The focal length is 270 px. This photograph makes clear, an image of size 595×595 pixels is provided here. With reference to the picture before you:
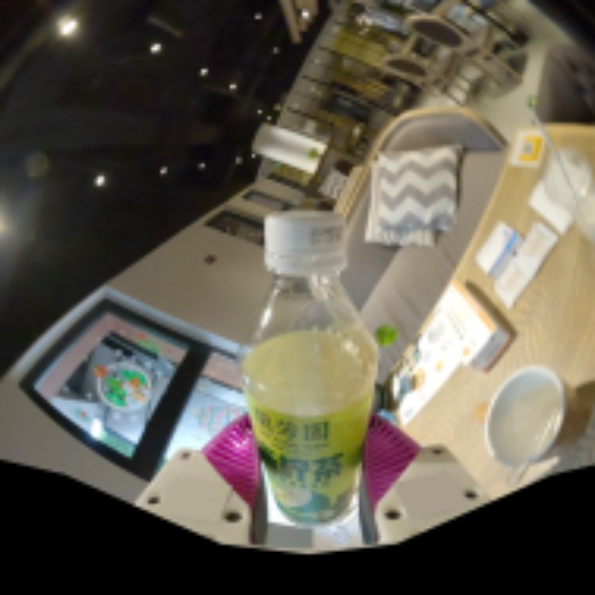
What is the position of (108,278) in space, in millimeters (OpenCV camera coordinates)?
(-1697, -179, 2030)

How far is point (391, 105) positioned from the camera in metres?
4.44

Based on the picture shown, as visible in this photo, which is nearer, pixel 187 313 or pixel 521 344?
pixel 521 344

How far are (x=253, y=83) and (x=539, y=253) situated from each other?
489.2 centimetres

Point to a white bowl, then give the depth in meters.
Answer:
(527, 417), 0.174 meters

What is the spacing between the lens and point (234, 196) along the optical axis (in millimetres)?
4775

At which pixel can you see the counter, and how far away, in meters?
[240,269], 2.989 meters

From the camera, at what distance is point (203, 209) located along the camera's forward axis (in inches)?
146.22

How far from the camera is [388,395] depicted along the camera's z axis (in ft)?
1.94

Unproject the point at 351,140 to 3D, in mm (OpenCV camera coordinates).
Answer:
(958, -2931, 4438)

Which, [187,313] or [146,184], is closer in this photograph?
[187,313]

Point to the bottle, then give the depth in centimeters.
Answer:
(310,379), 8.7 centimeters

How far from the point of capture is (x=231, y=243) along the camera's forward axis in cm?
345.7

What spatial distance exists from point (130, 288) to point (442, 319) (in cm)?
232.1

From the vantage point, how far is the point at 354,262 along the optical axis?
1.47 meters

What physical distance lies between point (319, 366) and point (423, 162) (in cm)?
121.4

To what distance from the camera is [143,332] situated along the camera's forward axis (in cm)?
180.2

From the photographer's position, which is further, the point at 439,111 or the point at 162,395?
the point at 162,395

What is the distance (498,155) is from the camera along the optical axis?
2.336 feet

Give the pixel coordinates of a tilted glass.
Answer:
(121, 395)

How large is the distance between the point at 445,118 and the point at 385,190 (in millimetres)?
462
